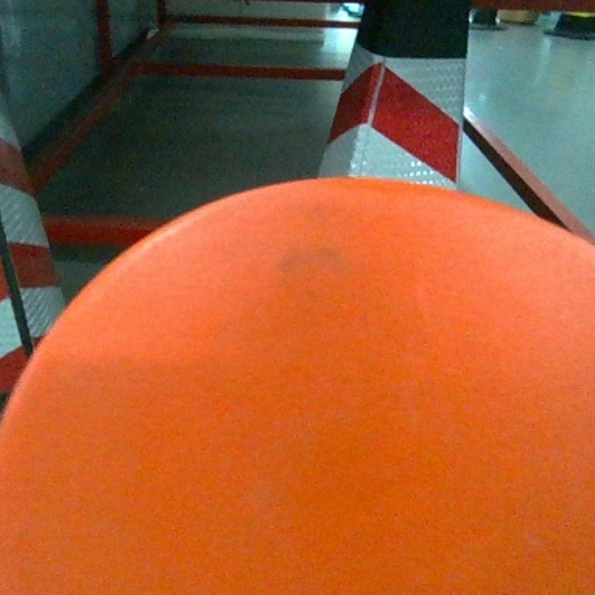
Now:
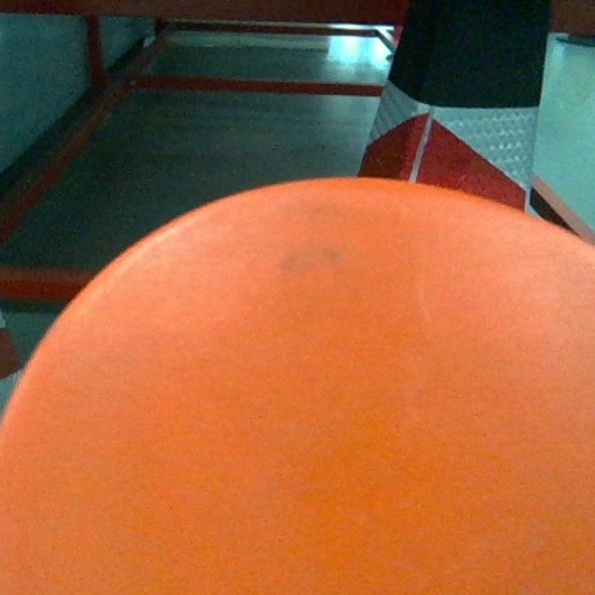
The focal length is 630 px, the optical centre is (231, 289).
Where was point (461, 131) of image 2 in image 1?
[407, 76]
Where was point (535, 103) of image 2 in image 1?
[463, 55]
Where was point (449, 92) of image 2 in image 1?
[398, 46]
